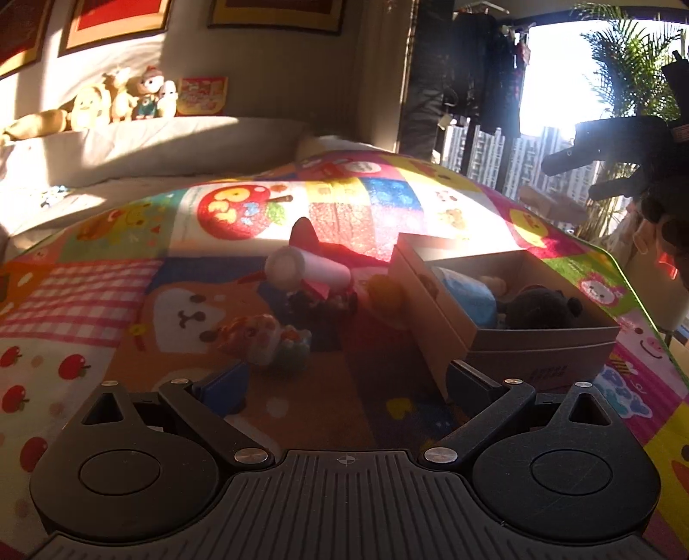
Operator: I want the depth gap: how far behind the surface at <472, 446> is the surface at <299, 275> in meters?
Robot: 0.14 m
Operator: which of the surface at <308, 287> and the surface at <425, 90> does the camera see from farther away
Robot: The surface at <425, 90>
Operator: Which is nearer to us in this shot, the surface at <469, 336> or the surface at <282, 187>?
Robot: The surface at <469, 336>
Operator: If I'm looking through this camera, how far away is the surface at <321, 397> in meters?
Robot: 0.22 m
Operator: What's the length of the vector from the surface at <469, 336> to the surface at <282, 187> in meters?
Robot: 0.39 m
